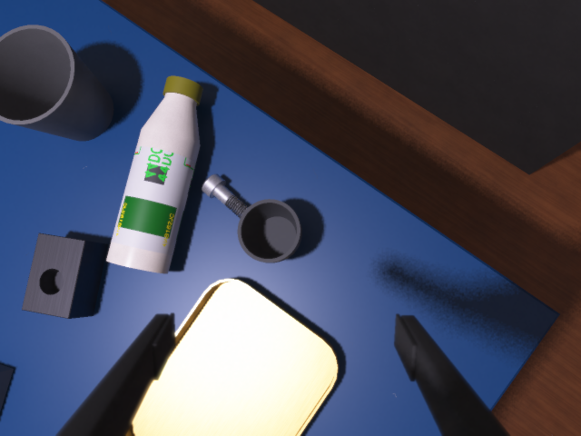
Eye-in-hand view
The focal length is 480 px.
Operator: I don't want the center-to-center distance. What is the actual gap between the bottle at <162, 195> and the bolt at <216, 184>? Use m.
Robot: 0.01
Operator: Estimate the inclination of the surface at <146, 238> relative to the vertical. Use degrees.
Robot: 62
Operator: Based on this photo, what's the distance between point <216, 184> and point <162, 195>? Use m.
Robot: 0.04
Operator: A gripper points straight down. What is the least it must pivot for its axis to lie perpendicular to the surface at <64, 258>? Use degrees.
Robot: 0
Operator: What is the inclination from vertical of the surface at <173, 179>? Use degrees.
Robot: 40
